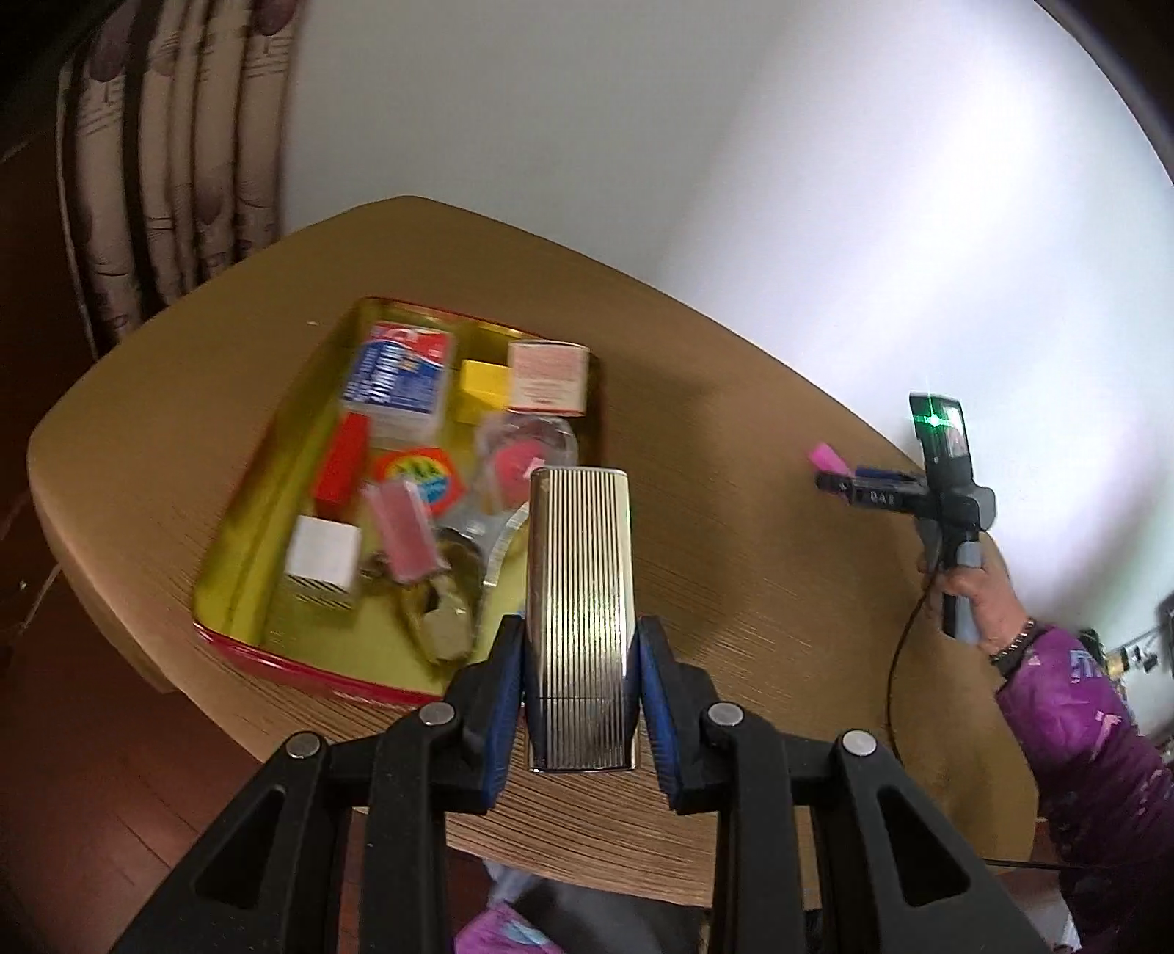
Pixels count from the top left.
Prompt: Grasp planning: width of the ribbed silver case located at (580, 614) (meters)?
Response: The true width of the ribbed silver case located at (580, 614) is 0.027 m.

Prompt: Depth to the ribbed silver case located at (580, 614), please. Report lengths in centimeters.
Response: The ribbed silver case located at (580, 614) lies at roughly 11.1 cm from the camera.

